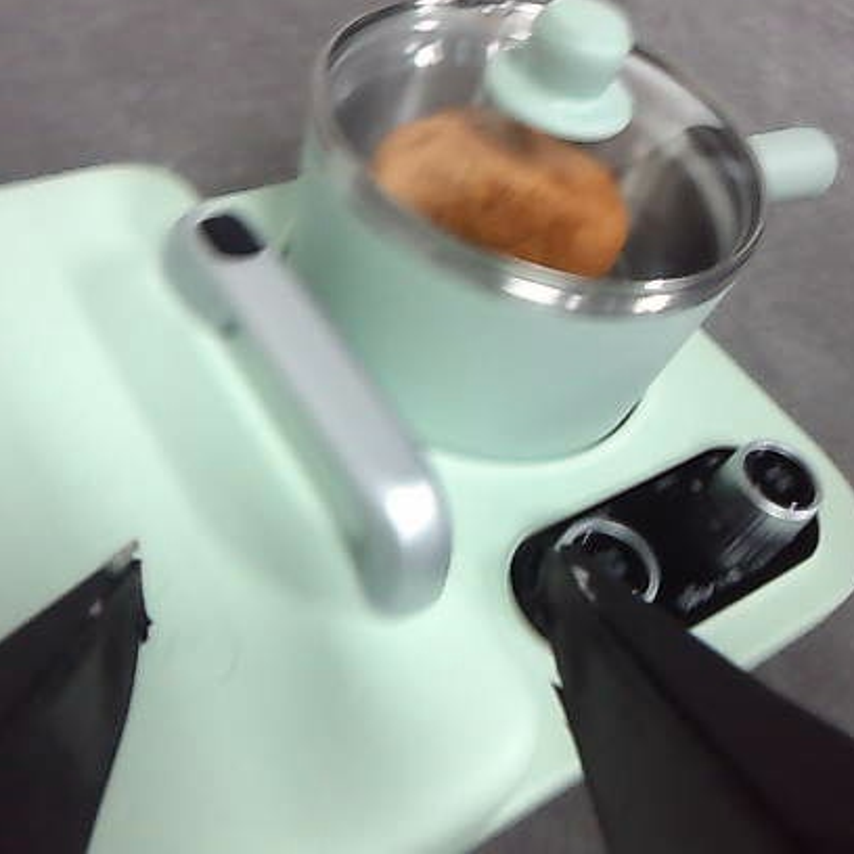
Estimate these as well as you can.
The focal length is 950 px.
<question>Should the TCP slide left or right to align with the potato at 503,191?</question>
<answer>Hmm, right.</answer>
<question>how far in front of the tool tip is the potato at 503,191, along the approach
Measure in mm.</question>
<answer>210 mm from the fingertips.</answer>
